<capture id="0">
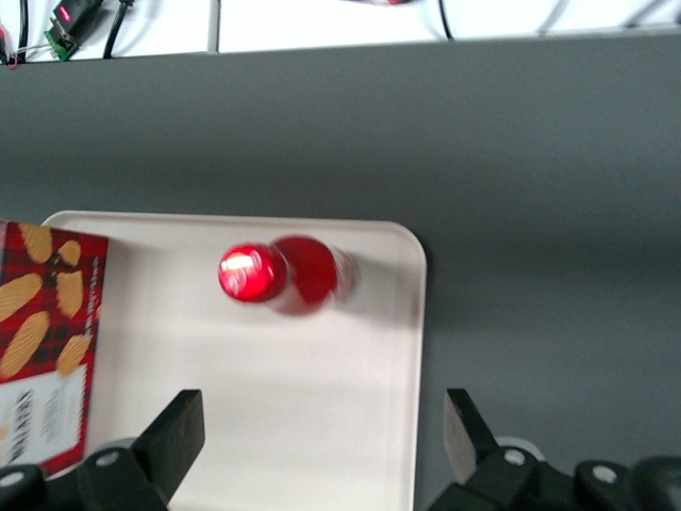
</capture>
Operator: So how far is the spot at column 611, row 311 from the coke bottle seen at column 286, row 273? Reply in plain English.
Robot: The Euclidean distance from the spot at column 611, row 311 to the coke bottle seen at column 286, row 273 measures 28 centimetres.
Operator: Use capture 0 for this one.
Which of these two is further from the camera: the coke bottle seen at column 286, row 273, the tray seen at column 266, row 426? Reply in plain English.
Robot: Given the coke bottle seen at column 286, row 273 and the tray seen at column 266, row 426, the farther one from the lens is the tray.
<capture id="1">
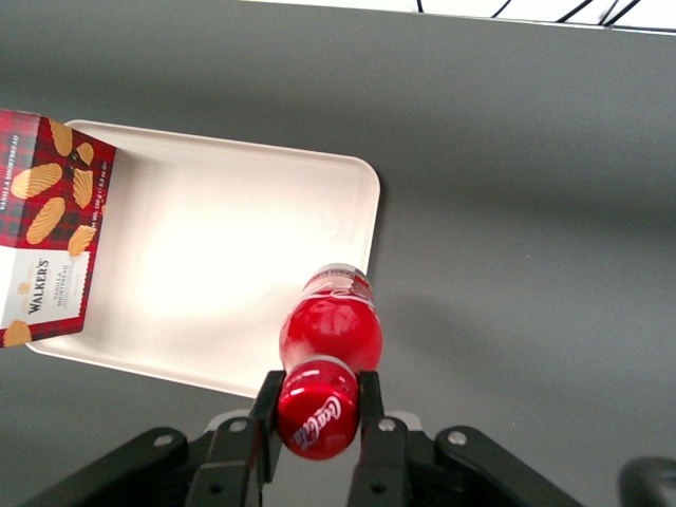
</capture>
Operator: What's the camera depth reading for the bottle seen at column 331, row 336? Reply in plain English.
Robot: The distance between the lens and the bottle seen at column 331, row 336 is 17 centimetres.
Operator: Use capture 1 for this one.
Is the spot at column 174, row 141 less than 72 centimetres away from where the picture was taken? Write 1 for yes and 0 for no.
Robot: 1
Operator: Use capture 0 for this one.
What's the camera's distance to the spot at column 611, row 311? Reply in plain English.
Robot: The depth of the spot at column 611, row 311 is 33 centimetres.
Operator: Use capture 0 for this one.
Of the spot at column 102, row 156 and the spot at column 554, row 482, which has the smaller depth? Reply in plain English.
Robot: Checking the spot at column 102, row 156 against the spot at column 554, row 482, the one with less depth is the spot at column 554, row 482.
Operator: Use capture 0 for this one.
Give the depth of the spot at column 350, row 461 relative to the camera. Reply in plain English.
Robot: Measured from the camera, the spot at column 350, row 461 is 35 centimetres away.
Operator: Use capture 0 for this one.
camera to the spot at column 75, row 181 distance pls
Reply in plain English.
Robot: The spot at column 75, row 181 sits 41 centimetres from the camera.
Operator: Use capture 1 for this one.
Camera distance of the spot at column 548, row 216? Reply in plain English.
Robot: The camera is separated from the spot at column 548, row 216 by 42 centimetres.
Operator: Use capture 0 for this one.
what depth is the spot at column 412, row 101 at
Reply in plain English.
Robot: The camera sees the spot at column 412, row 101 at a depth of 36 centimetres.
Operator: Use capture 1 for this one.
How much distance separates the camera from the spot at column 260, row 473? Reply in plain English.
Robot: The camera is separated from the spot at column 260, row 473 by 12 centimetres.
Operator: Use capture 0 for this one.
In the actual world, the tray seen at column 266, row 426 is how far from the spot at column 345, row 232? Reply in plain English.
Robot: The spot at column 345, row 232 lies at a distance from the tray seen at column 266, row 426 of about 18 centimetres.
